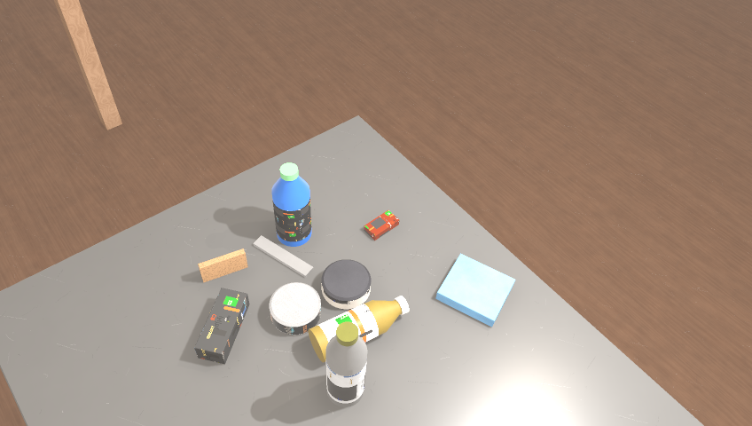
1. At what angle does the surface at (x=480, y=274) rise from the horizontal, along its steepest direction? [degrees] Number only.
0
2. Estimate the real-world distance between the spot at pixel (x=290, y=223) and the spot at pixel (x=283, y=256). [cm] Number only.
7
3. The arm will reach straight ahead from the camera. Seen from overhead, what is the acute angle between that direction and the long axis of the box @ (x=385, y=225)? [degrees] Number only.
45
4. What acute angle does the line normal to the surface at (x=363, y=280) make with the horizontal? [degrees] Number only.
89
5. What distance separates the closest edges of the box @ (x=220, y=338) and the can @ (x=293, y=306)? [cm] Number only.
4
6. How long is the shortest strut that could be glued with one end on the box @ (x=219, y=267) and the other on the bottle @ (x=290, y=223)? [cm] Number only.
7
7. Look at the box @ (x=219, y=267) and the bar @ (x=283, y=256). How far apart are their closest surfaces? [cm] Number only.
4
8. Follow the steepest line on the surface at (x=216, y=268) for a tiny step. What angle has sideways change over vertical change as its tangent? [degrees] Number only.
0
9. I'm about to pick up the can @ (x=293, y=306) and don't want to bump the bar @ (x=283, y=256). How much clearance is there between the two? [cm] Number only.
3
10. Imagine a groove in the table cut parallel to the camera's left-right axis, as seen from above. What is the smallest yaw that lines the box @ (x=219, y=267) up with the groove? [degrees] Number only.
26
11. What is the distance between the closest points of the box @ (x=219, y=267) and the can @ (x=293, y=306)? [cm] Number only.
9
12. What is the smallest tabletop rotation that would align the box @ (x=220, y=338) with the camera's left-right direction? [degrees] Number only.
78
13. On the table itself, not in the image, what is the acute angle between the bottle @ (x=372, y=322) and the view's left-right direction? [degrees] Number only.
30
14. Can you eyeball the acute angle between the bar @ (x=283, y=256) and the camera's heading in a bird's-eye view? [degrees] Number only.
60
